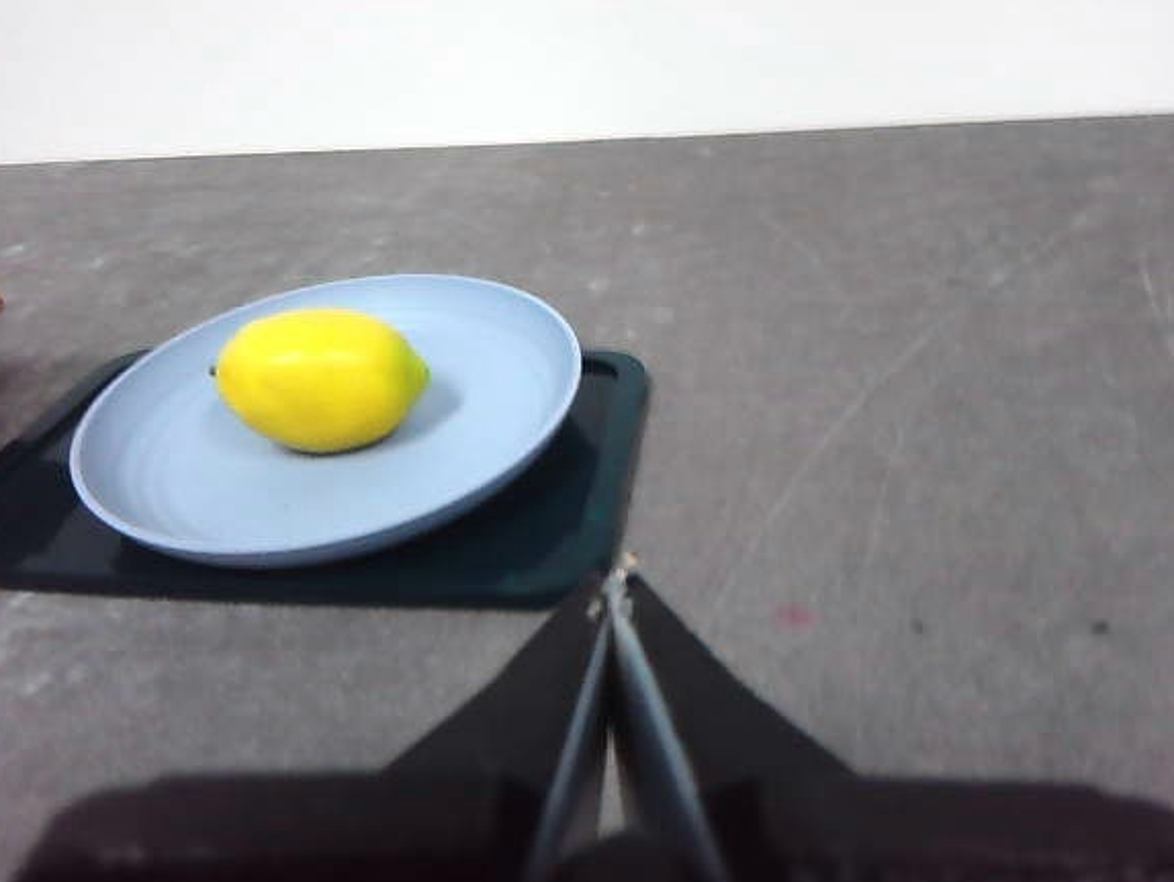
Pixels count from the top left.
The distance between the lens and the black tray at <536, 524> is 32.8 cm.
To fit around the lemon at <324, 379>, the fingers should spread 7.8 cm.
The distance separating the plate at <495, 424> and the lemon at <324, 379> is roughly 7.0 cm.
